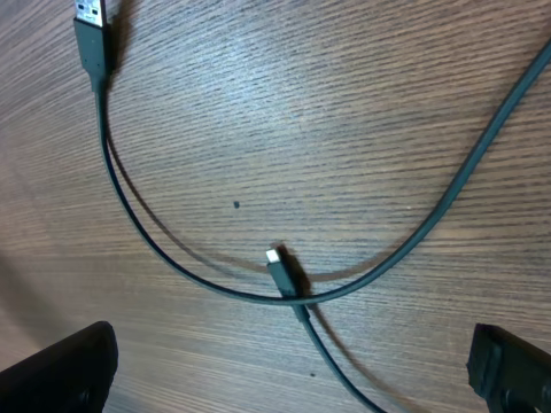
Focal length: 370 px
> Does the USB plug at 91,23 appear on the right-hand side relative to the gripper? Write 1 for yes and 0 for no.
0
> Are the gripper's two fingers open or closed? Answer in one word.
Open
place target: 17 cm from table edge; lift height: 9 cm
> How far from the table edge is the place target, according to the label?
17 cm
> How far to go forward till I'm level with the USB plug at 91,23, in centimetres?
11.3 centimetres
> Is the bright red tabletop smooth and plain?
The tabletop is not red; it is brown with a streaky wood-grain pattern.
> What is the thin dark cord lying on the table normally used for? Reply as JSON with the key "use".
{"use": "charging devices or transferring data"}
